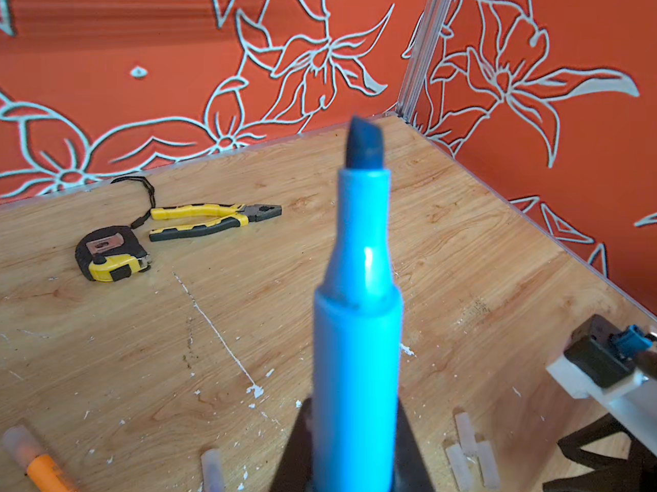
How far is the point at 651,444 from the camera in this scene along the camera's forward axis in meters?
0.212

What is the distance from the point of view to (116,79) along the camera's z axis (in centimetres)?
46.1

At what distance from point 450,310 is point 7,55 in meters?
0.604

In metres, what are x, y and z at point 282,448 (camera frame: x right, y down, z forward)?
(-0.042, 0.177, 0.340)

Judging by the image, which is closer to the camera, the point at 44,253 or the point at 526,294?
the point at 44,253

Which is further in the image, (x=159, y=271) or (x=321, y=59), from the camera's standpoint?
(x=321, y=59)

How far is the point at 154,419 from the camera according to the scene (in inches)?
13.36

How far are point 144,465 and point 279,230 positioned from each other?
0.289m

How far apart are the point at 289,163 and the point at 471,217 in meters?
0.336

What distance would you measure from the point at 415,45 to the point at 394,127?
0.591 feet

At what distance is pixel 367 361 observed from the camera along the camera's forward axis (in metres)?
0.058

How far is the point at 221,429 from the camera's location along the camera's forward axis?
0.343 m

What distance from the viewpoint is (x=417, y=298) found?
18.56 inches

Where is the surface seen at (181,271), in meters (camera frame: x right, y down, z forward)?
(-0.182, 0.027, 0.442)

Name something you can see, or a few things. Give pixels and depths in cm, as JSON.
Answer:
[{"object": "blue pen", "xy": [357, 349], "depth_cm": 5.7}]

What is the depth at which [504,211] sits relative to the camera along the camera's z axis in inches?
24.70

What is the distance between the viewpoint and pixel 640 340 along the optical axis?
21.1 cm

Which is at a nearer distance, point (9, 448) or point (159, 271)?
point (9, 448)
